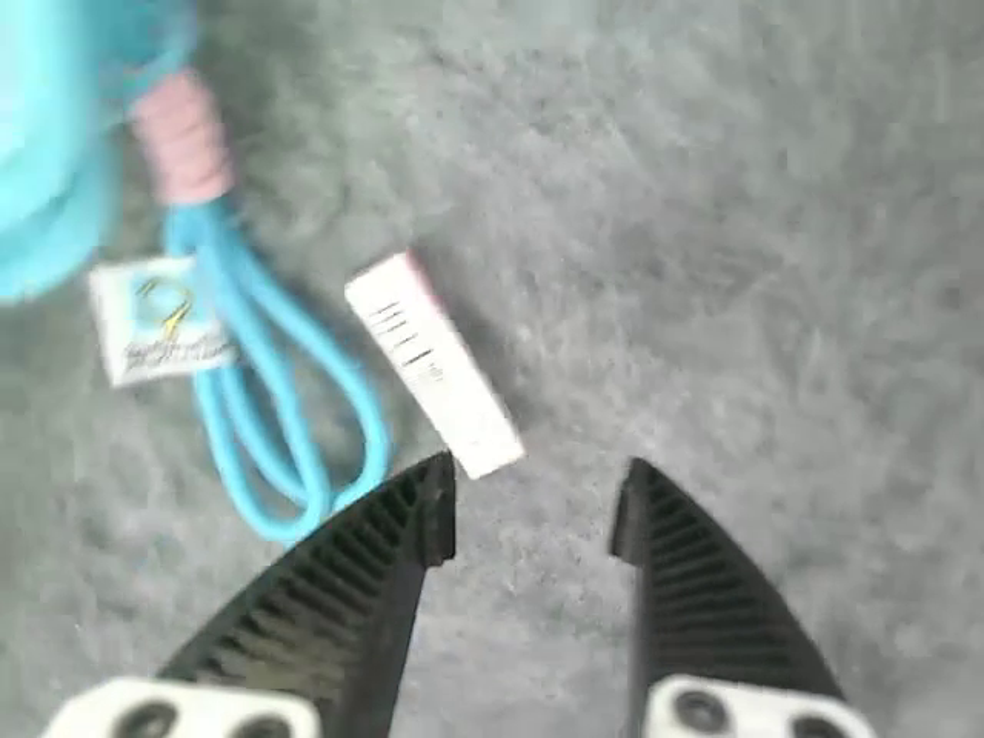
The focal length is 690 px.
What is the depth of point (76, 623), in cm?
20.8
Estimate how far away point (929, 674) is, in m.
0.213
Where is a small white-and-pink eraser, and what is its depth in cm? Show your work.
Position in the image: (432, 371)
Edges: (373, 265), (496, 469)
Apparent size = √((496 − 373)² + (469 − 265)²) = 238 px
True size ≈ 6.4 cm
Distance = focal length × true size / apparent size = 690 × 6.4 / 238 = 18.6 cm
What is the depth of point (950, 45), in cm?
16.6
